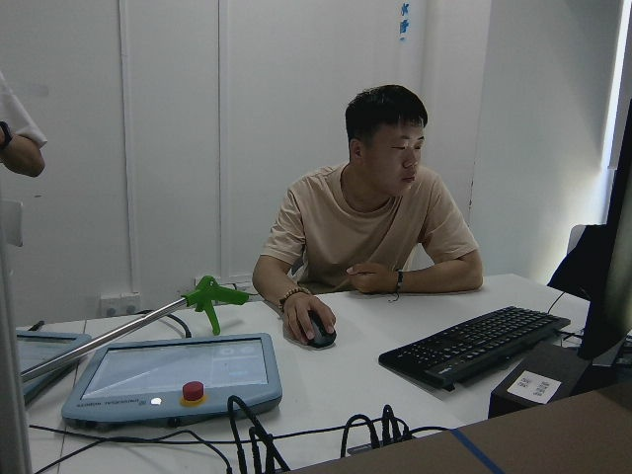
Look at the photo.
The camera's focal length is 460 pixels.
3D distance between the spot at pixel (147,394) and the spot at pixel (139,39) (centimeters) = 179
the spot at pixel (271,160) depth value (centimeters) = 231
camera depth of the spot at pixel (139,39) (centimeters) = 198
